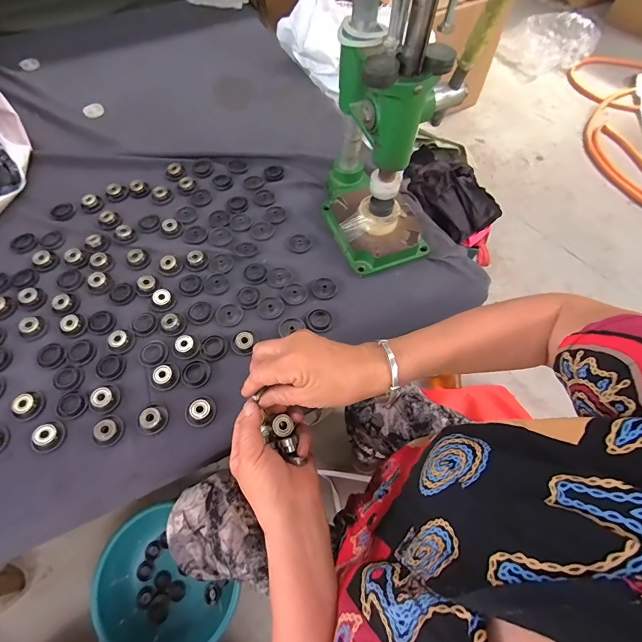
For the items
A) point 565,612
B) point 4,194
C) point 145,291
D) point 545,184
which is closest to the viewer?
point 565,612

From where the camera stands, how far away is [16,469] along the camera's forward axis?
14.87 inches

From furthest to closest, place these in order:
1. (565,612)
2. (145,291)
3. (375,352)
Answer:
(145,291), (375,352), (565,612)

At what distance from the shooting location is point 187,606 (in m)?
0.706

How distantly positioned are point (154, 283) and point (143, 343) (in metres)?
0.088

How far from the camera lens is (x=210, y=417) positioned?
41.4cm

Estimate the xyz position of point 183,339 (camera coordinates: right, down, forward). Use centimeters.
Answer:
(-16.9, 2.3, 44.2)

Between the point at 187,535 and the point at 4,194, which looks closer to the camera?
the point at 187,535

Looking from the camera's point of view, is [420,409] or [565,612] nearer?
[565,612]

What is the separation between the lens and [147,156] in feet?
2.005

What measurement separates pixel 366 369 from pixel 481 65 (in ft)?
5.231

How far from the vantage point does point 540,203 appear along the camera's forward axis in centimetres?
127.1

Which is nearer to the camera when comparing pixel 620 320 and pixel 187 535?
pixel 620 320

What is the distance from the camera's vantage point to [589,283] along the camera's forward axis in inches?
44.73

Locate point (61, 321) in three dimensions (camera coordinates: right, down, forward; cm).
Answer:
(-32.6, 0.0, 45.2)

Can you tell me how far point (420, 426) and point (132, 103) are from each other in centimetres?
76.2

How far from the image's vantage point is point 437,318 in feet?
1.662

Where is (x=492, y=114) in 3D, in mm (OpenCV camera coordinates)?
(706, -853, 1482)

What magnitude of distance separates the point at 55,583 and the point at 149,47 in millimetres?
1124

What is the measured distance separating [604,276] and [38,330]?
1441 mm

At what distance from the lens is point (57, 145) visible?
61.0 cm

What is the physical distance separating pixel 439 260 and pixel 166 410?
0.411 m

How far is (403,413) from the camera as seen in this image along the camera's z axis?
495 millimetres
